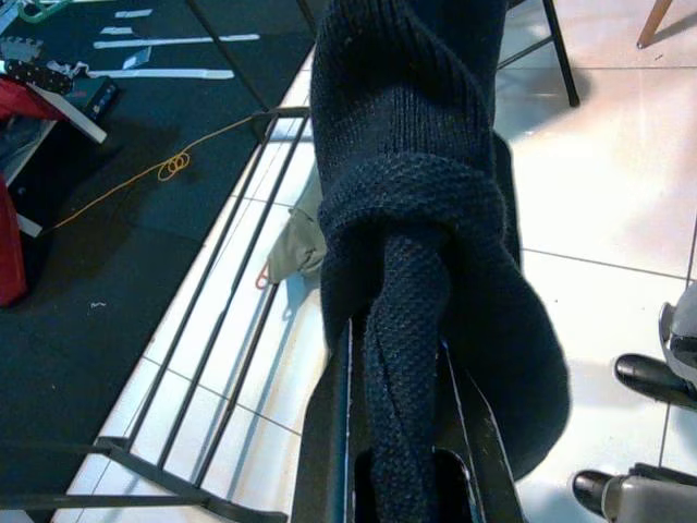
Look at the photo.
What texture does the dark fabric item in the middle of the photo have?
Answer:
It has a knitted texture, with ribbing visible near the top.
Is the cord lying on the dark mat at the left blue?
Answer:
No, the cord on the dark mat is orange-yellow.
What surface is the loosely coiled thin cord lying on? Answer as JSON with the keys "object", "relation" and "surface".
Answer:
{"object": "thin coiled cord", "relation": "on", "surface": "dark mat"}
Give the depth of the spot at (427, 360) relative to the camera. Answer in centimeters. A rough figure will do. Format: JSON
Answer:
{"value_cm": 7}
